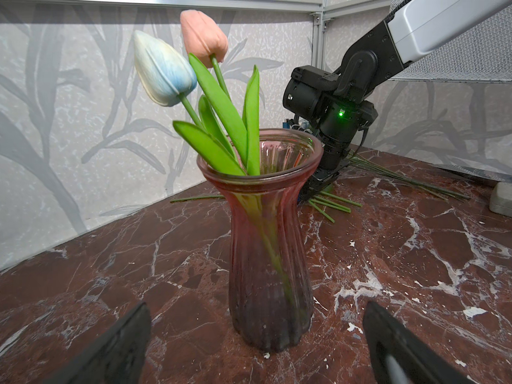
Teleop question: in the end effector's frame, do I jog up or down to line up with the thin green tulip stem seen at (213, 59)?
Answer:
up
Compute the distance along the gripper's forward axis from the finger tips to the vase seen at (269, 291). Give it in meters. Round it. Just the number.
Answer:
0.08
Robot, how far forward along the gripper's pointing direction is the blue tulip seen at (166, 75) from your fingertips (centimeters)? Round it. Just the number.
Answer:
9
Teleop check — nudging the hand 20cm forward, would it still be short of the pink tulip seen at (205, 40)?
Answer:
no
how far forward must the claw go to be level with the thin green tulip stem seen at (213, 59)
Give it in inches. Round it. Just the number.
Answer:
6
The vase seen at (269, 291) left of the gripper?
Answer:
no
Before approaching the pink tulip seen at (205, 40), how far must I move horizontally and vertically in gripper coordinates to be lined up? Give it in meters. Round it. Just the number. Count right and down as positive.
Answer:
-0.04, -0.11
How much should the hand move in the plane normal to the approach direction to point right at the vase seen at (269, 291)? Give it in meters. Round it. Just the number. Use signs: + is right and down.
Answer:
0.01, 0.08
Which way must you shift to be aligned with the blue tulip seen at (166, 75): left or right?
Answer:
left
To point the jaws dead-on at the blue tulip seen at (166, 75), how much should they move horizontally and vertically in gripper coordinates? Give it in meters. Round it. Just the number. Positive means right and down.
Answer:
-0.06, -0.09
